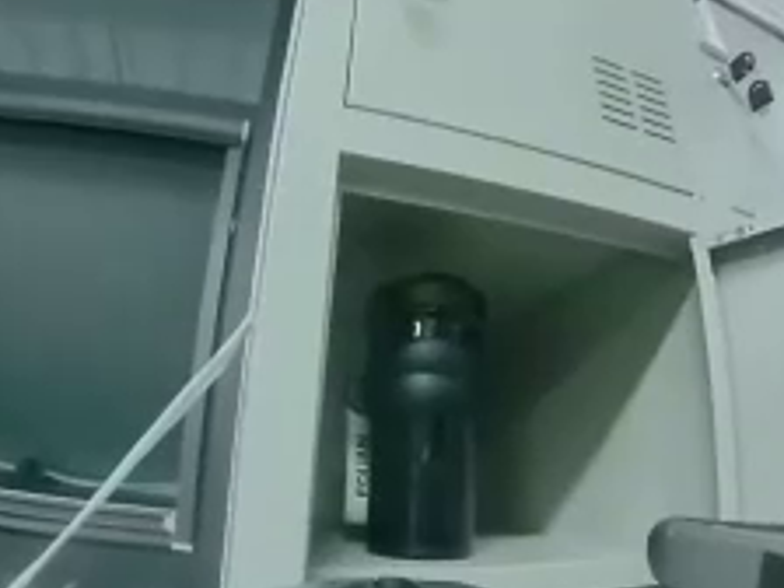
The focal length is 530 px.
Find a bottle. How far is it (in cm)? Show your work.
Pixel: (421, 418)
Endpoints: (363, 413), (478, 419)
Span in the image = √((478 - 363)² + (419 - 413)²) = 115 px
Physical span ≈ 7.7 cm
Depth = focal length · physical span / span in the image = 530 · 7.7 / 115 = 35.5 cm
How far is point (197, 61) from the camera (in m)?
1.333
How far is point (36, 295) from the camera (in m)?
1.046
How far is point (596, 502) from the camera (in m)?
0.429
